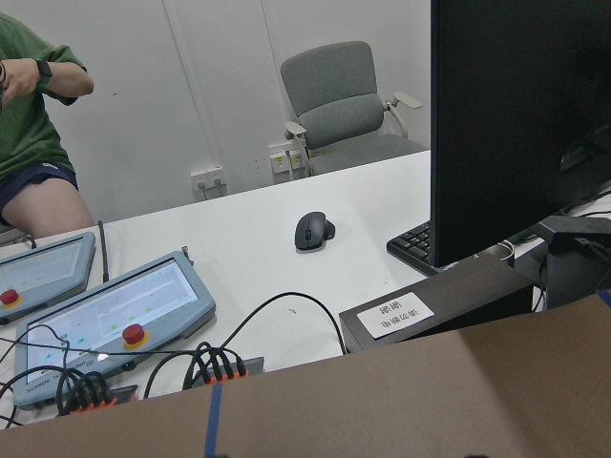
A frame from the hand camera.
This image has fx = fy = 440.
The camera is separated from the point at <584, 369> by thirty-eight centimetres.
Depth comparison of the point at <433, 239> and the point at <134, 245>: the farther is the point at <134, 245>.
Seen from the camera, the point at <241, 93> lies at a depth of two hundred seventeen centimetres.
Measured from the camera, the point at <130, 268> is eighty-nine centimetres away.
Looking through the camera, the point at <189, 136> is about two hundred twenty-four centimetres away.
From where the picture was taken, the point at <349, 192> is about ninety-eight centimetres away.
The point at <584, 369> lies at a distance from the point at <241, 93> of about two hundred three centimetres.
